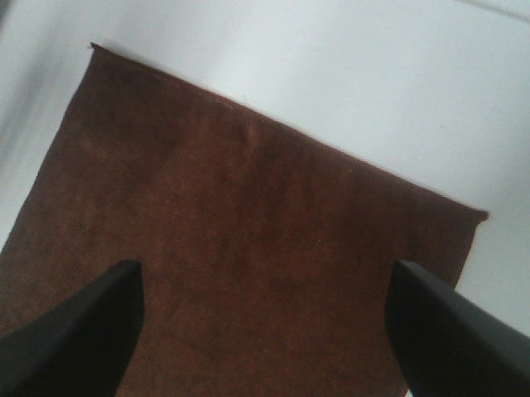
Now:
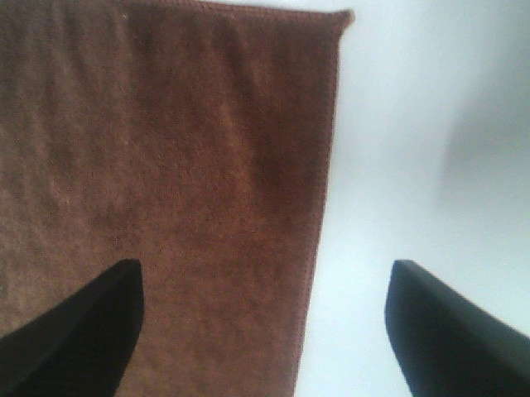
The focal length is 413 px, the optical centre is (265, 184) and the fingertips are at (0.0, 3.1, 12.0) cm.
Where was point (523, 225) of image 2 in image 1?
out of view
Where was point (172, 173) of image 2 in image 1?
[343, 269]
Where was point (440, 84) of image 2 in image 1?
out of view
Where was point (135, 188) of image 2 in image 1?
[312, 271]
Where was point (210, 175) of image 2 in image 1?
[369, 279]
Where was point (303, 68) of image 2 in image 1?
[451, 234]
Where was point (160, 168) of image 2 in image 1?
[335, 263]
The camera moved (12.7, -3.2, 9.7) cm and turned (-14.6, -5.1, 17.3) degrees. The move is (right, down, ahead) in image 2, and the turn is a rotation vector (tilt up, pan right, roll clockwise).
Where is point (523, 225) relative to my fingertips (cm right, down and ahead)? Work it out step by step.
Match in image 1: out of view, so can't triangulate
Depth by eye: about 15.9 cm
Right of the camera = (x - centre x) * depth / focal length = (523 - 265) * 15.9 / 413 = 9.9 cm
Down from the camera = (y - centre y) * depth / focal length = (225 - 184) * 15.9 / 413 = 1.6 cm
Offset = (right, down, depth) - fingertips = (9.9, 1.6, 15.9) - (0.0, 3.1, 12.0) = (9.9, -1.5, 3.9) cm
Between the fingers? no
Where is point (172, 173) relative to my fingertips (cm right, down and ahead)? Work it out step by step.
Match in image 1: (343, 269)
Lens distortion: small
Without the rotation = (343, 269) rotated by (14.6, 5.1, -17.3) degrees = (387, 132)
Shift in x = 387 - 172 = 215 px
Pixels from centre = 387 - 265 = 122 px
Depth = (focal length * move right - pixels from centre * move ahead) / shift = (413 * 12.7 - 122 * 9.7) / 215 = (5245.1 - 1183.4) / 215 = 4061.7 / 215 = 18.9 cm
Right of the camera = (x - centre x) * depth / focal length = (172 - 265) * 18.9 / 413 = -4.3 cm
Down from the camera = (y - centre y) * depth / focal length = (173 - 184) * 18.9 / 413 = -0.5 cm
Offset = (right, down, depth) - fingertips = (-4.3, -0.5, 18.9) - (0.0, 3.1, 12.0) = (-4.3, -3.6, 6.9) cm
Between the fingers? no
